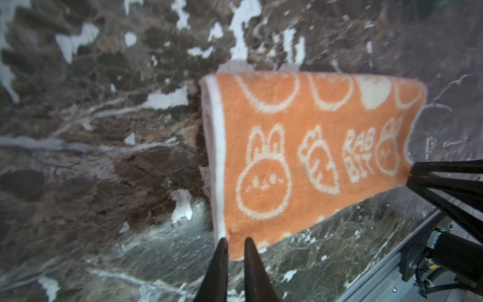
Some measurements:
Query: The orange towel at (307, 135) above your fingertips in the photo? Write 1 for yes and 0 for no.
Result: 1
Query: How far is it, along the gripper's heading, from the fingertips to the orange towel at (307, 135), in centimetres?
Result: 6.8 centimetres
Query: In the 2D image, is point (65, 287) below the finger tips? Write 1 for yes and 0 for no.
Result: 1
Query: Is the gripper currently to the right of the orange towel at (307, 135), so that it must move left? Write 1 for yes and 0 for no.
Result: 0
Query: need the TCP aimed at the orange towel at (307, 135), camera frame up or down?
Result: Up
